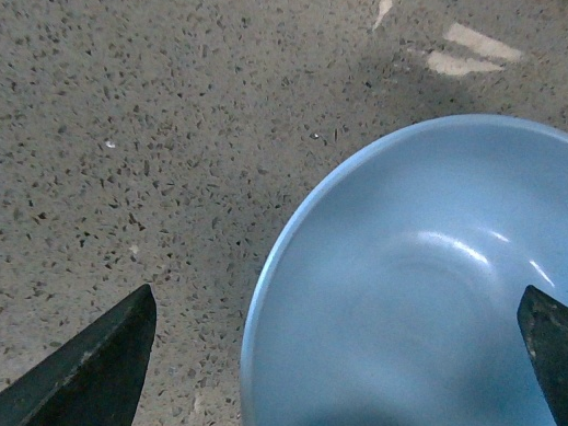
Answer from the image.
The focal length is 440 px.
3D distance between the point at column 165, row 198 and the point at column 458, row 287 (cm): 11.0
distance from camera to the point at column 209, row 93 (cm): 15.9
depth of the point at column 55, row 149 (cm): 14.6
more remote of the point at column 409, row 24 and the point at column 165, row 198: point at column 409, row 24
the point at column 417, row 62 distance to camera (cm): 17.9
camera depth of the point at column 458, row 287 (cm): 15.9
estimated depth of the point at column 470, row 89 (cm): 18.2
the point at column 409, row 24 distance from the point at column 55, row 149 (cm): 14.5
